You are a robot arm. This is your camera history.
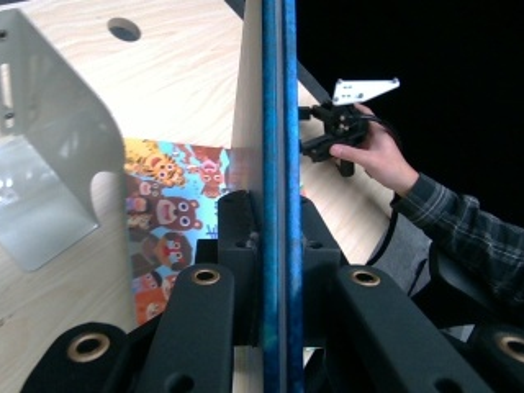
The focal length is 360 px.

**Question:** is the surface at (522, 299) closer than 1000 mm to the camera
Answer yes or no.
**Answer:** yes

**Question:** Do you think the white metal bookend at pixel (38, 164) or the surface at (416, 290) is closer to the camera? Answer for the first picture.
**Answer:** white metal bookend at pixel (38, 164)

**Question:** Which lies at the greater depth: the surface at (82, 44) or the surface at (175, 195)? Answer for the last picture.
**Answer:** surface at (82, 44)

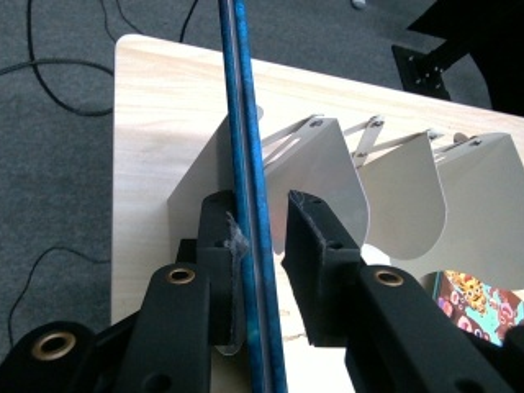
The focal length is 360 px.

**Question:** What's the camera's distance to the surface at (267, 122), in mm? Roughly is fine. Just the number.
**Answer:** 438

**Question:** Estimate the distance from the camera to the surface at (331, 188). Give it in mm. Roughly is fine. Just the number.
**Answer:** 272

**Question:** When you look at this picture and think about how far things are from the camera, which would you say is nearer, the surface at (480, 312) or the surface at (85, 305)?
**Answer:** surface at (480, 312)

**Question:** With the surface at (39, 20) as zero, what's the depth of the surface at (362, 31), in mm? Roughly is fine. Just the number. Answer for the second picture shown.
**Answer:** 776

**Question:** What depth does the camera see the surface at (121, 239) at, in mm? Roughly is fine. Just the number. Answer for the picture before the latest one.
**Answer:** 384

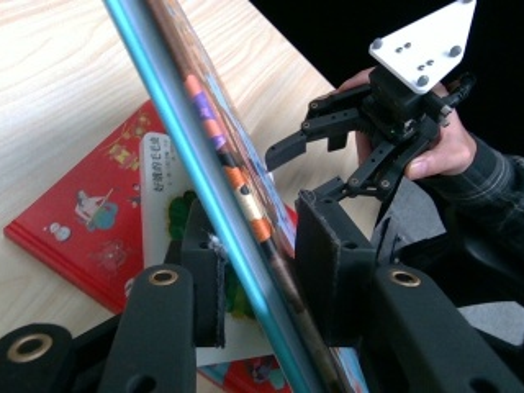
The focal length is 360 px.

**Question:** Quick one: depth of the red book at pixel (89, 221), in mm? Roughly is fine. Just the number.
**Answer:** 238

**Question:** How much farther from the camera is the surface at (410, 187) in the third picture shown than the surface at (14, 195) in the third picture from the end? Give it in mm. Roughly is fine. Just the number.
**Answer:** 1341

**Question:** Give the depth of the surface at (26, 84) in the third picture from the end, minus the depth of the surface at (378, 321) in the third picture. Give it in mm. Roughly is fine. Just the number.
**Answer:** 236

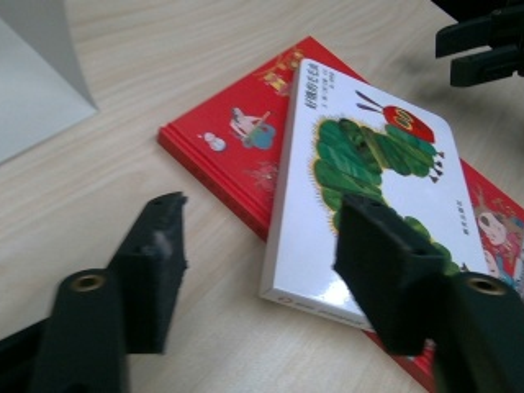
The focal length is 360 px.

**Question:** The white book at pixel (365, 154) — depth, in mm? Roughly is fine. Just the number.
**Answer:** 225

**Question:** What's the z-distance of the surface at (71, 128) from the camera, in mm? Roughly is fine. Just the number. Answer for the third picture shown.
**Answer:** 270

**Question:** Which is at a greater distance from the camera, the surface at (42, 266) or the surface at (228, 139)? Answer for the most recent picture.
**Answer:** surface at (228, 139)

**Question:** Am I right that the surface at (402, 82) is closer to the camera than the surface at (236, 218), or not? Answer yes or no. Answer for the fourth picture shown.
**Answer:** no

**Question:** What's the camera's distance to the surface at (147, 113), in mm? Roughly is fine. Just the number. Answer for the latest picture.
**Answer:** 207

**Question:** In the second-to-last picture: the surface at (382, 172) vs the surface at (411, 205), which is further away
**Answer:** surface at (411, 205)

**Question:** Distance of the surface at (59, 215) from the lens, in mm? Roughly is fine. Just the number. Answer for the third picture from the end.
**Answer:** 854

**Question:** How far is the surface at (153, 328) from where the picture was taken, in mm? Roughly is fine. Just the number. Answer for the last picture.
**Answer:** 73

